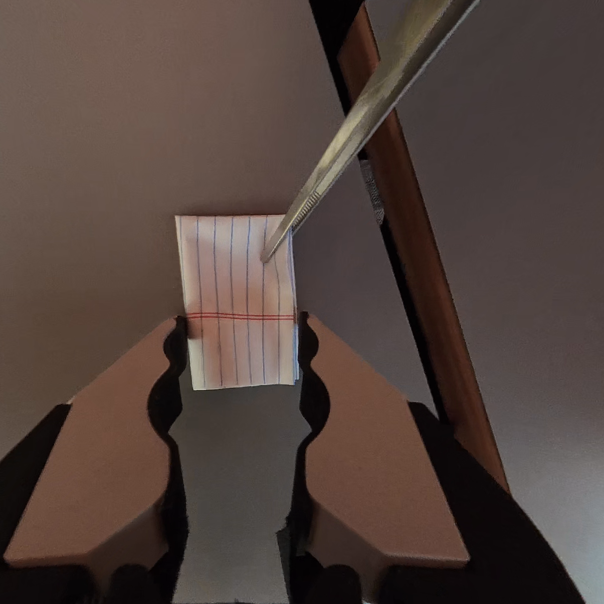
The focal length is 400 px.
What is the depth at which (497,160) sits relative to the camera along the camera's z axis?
18.7cm

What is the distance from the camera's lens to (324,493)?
69 millimetres

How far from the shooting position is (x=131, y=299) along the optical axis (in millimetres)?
148

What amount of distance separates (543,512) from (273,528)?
11.9 centimetres

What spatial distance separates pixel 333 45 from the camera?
0.576 ft

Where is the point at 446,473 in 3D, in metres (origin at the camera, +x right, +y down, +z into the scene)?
(0.027, 0.033, 0.077)

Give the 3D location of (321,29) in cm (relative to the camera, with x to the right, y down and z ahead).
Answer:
(0.5, -10.3, 17.5)

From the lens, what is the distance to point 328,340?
11.8cm

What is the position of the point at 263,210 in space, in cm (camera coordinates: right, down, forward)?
(-1.6, -3.4, 16.3)

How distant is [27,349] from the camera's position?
0.448 feet

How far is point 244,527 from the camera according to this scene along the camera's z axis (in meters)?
0.15

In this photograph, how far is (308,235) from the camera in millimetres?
166

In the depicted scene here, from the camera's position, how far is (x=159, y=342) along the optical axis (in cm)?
11.1
